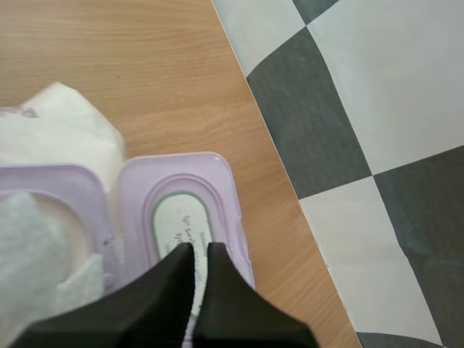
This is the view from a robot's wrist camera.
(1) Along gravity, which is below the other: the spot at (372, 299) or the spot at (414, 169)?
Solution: spot at (372, 299)
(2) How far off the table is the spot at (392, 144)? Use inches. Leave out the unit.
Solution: 4
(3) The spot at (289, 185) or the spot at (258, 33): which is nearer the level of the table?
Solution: spot at (289, 185)
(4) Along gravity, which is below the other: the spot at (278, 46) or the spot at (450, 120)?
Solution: spot at (278, 46)
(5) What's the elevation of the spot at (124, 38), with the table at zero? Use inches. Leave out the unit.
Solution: 0
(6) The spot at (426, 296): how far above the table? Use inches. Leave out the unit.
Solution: 3
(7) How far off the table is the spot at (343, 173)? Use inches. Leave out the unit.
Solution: 2
